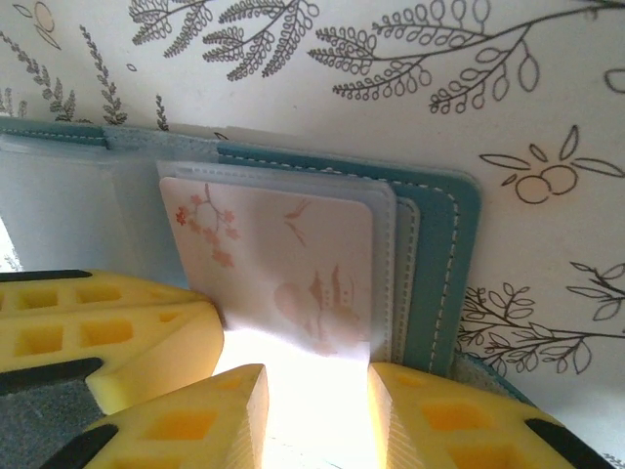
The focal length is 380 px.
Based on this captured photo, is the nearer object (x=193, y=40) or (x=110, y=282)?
(x=193, y=40)

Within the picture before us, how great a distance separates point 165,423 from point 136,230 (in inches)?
2.13

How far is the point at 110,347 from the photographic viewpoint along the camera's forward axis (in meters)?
0.078

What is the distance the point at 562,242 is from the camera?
64 millimetres

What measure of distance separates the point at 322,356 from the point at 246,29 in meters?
0.077

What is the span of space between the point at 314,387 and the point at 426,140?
74mm

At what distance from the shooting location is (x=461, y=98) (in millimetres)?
62

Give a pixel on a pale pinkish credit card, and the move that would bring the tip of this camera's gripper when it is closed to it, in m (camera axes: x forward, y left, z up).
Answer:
[282,259], offset (-0.005, 0.009, 0.030)

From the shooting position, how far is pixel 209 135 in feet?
0.305

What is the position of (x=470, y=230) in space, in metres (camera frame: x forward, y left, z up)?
(0.069, -0.028, 0.001)

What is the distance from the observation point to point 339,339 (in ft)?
0.304

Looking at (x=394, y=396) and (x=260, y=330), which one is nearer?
(x=394, y=396)

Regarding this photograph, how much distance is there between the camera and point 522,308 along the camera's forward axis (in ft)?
0.238

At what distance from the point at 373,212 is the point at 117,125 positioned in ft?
0.266

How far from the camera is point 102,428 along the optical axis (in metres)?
0.063

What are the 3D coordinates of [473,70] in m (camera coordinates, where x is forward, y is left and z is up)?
(0.059, -0.025, 0.026)

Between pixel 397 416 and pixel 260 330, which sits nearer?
pixel 397 416

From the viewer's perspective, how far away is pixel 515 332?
7.6cm
